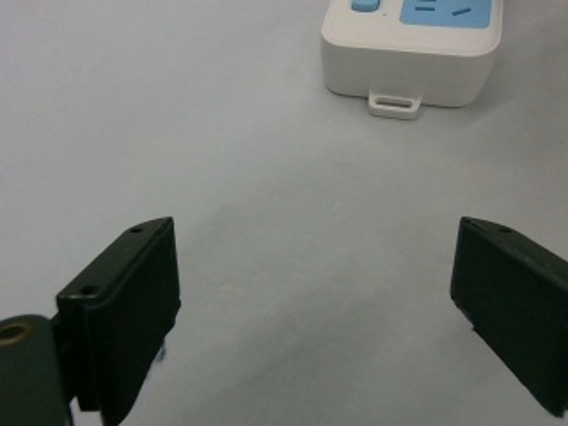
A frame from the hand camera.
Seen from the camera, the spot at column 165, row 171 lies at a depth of 0.174 meters.
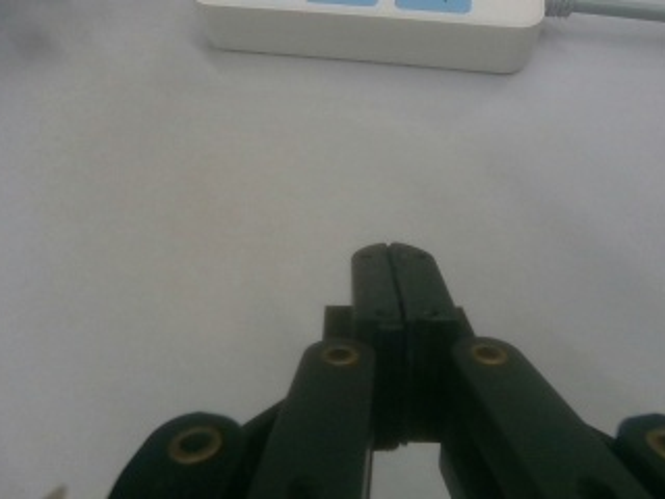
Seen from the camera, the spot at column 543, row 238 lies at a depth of 0.186 meters.
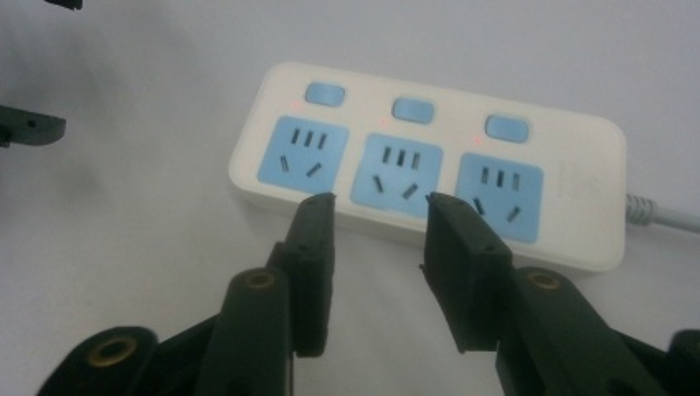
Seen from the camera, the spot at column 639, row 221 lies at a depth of 0.155 meters.
